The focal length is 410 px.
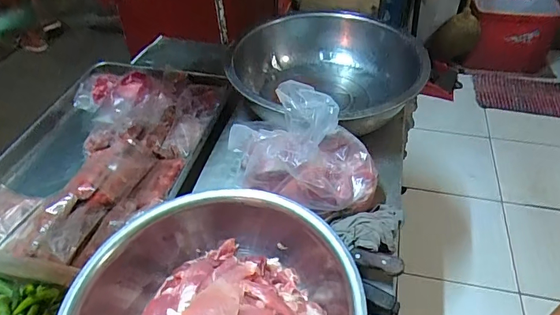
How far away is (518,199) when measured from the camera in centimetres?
156.4

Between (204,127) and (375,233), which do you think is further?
(204,127)

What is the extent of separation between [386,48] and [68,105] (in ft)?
2.522

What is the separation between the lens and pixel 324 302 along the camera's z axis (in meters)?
0.635

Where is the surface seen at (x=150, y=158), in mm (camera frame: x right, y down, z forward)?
(-254, 1, 818)

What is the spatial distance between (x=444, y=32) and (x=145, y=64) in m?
1.623

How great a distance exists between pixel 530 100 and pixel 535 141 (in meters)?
0.301

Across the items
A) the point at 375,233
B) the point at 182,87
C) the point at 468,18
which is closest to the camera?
the point at 375,233

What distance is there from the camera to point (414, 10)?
6.057ft

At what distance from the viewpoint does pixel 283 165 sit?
2.114 ft

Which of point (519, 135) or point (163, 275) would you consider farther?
point (519, 135)

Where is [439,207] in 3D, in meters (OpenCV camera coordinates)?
(0.622, 0.198, 1.573)

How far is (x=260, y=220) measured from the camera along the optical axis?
66.7 centimetres

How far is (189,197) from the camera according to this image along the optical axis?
0.647 metres

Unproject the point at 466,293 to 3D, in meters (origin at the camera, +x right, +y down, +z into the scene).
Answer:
(0.602, 0.441, 1.301)

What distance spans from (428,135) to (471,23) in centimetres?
80.7

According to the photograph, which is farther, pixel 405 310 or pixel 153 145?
pixel 405 310

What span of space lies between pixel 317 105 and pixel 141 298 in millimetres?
431

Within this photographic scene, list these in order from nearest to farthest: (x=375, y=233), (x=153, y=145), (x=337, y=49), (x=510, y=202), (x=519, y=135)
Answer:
(x=375, y=233)
(x=153, y=145)
(x=337, y=49)
(x=510, y=202)
(x=519, y=135)

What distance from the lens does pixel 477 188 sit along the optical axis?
62.73 inches

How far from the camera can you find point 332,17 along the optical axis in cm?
108.5

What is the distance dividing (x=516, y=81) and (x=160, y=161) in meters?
1.975

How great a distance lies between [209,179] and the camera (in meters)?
0.812
